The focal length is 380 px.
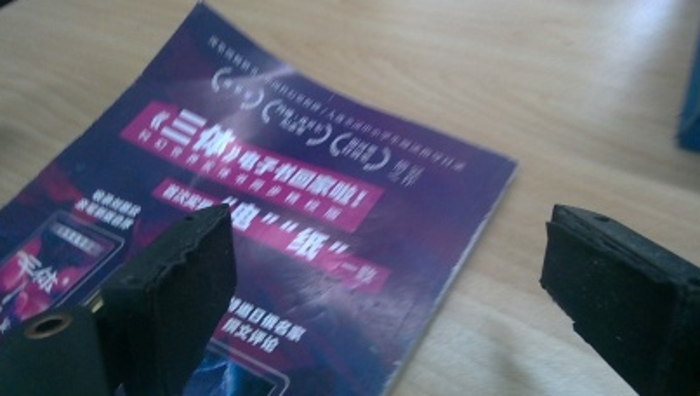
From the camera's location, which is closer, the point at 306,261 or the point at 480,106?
the point at 306,261

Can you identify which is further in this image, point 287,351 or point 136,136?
point 136,136

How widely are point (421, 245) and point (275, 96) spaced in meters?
0.112

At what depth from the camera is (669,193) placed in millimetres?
148

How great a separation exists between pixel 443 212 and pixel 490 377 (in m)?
0.060

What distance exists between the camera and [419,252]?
140 millimetres

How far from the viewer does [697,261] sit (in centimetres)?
13.1

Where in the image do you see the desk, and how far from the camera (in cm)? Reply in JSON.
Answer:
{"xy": [551, 98], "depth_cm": 18.8}

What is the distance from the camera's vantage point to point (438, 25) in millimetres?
238

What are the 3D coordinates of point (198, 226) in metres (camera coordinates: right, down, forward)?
(-0.030, 0.006, 0.075)

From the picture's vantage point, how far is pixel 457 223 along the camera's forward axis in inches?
5.73

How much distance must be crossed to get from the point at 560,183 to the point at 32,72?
363 mm

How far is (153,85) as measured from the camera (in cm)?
19.8

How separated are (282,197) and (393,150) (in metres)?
0.054

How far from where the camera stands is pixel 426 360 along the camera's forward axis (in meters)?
0.126

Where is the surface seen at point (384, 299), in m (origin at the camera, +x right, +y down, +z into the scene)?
(0.012, 0.036, 0.132)

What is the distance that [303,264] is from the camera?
144mm

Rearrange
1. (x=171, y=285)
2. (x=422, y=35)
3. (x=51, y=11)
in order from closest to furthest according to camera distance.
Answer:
(x=171, y=285) → (x=422, y=35) → (x=51, y=11)
